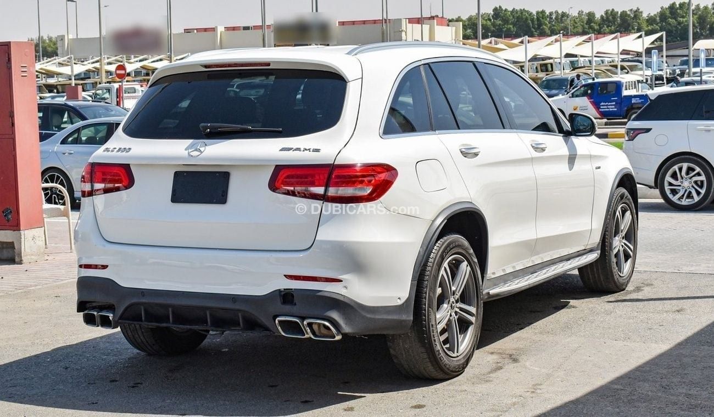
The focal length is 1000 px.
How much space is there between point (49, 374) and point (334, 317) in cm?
200

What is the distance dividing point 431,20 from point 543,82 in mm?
31146

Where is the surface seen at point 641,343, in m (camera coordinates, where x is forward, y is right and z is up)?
(5.98, 1.71, -0.81)

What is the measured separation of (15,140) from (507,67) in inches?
219

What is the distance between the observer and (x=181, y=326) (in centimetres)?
493

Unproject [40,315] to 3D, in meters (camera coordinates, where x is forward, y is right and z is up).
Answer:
(7.44, -2.36, -0.80)

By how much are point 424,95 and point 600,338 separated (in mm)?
1954

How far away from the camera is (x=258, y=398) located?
16.7ft

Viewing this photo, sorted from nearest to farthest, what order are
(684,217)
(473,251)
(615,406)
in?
(615,406)
(473,251)
(684,217)

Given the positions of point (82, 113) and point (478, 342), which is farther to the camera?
point (82, 113)

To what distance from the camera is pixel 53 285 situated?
873cm

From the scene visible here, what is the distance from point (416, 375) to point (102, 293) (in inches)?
65.5

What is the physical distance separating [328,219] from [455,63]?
1706 millimetres

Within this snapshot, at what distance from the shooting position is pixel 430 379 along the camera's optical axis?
5250mm

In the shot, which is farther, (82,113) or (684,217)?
(82,113)

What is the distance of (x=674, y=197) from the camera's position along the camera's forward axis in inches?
516

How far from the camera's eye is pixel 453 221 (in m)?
5.41

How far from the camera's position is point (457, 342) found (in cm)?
536

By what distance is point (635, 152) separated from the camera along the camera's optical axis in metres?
13.4

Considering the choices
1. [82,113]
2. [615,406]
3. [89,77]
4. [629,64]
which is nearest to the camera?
[615,406]

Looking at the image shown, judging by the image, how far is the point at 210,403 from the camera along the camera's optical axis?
5.01 meters

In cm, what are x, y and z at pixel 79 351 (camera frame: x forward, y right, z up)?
(618, -172, -89)

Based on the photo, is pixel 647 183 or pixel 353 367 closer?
pixel 353 367
